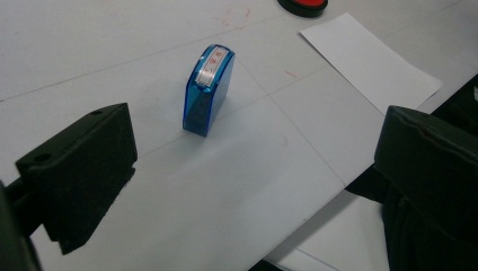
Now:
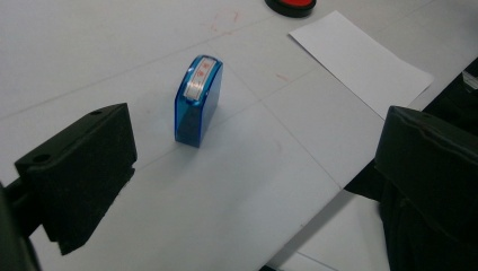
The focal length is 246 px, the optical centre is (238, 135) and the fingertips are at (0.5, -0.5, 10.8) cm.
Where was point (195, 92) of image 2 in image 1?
[207, 79]
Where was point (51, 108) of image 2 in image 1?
[62, 90]
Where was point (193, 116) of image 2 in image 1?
[202, 106]
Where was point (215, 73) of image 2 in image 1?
[227, 63]
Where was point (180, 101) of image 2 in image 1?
[192, 86]
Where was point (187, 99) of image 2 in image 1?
[199, 85]
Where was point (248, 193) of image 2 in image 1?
[253, 186]
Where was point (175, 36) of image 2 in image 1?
[187, 28]
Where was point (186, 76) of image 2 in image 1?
[198, 63]
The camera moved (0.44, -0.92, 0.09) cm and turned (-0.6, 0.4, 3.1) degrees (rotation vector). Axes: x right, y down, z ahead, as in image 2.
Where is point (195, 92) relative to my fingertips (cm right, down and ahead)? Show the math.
In image 1: (207, 79)
Lens distortion: small
Corrected for the turn = (207, 79) rotated by (0.6, -0.4, -3.1) degrees = (202, 78)
Disparity in y = 78 - 92 = -14 px
Pixels from centre = 78 - 135 = -57 px
Depth = (focal length × move down - pixels from centre × move ahead) / disparity = (246 × (-0.92) - (-57) × 0.09) / (-14) = (-226.32 - (-5.13)) / (-14) = -221.19 / (-14) = 15.8 cm
Right of the camera = (x - centre x) × depth / focal length = (195 - 238) × 15.8 / 246 = -2.8 cm
Down from the camera = (y - centre y) × depth / focal length = (92 - 135) × 15.8 / 246 = -2.8 cm
Offset = (right, down, depth) - fingertips = (-2.8, -2.8, 15.8) - (0.5, -0.5, 10.8) = (-3.3, -2.3, 5.0) cm
Between the fingers? no
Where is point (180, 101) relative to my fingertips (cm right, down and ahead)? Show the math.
In image 1: (192, 86)
Lens distortion: small
Corrected for the turn = (192, 86) rotated by (0.6, -0.4, -3.1) degrees = (187, 86)
Disparity in y = 86 - 101 = -15 px
Pixels from centre = 86 - 135 = -49 px
Depth = (focal length × move down - pixels from centre × move ahead) / disparity = (246 × (-0.92) - (-49) × 0.09) / (-15) = (-226.32 - (-4.41)) / (-15) = -221.91 / (-15) = 14.8 cm
Right of the camera = (x - centre x) × depth / focal length = (180 - 238) × 14.8 / 246 = -3.5 cm
Down from the camera = (y - centre y) × depth / focal length = (101 - 135) × 14.8 / 246 = -2.0 cm
Offset = (right, down, depth) - fingertips = (-3.5, -2.0, 14.8) - (0.5, -0.5, 10.8) = (-4.0, -1.5, 4.0) cm
Between the fingers? no
